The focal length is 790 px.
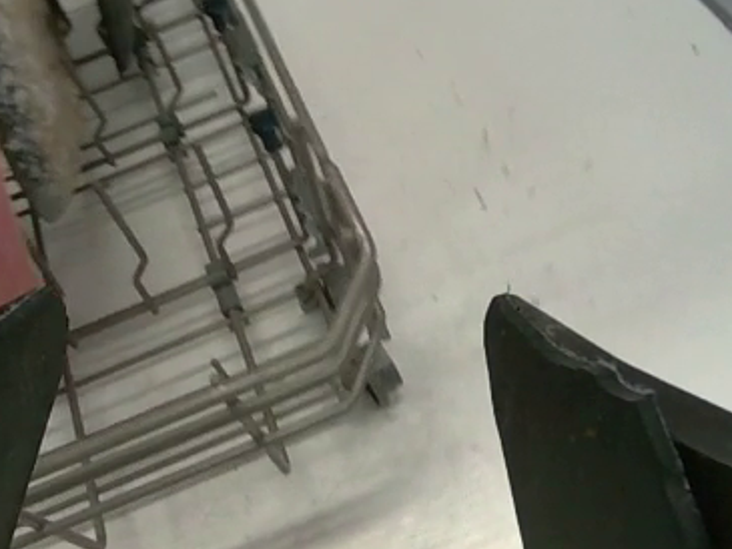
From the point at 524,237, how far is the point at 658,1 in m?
0.195

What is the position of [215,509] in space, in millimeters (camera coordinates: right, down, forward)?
(-73, 113, 379)

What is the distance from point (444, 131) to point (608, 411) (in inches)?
15.15

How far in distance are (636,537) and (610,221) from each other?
14.05 inches

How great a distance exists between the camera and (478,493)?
371 millimetres

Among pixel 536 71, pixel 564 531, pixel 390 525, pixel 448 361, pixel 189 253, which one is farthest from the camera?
pixel 536 71

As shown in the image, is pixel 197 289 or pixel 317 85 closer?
pixel 197 289

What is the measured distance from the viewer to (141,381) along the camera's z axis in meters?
0.407

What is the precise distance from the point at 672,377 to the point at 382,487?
0.147 metres

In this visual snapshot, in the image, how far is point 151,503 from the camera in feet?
1.258

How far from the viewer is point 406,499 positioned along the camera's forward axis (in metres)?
0.372

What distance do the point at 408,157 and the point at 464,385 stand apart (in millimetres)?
143

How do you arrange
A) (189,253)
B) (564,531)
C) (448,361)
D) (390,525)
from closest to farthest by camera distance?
1. (564,531)
2. (390,525)
3. (448,361)
4. (189,253)

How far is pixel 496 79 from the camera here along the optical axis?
1.584ft

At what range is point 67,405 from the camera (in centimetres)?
40.7

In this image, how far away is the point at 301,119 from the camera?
0.286m

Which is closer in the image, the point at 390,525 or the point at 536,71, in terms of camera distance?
the point at 390,525

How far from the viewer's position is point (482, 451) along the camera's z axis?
379mm

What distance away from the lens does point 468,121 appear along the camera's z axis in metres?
0.470

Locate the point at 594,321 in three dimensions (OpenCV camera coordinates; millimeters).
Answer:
(113, 23, 403)

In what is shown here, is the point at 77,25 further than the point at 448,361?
Yes

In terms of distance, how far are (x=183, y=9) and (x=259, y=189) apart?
0.162 meters

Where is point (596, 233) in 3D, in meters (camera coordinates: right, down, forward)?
(0.122, -0.022, 0.426)
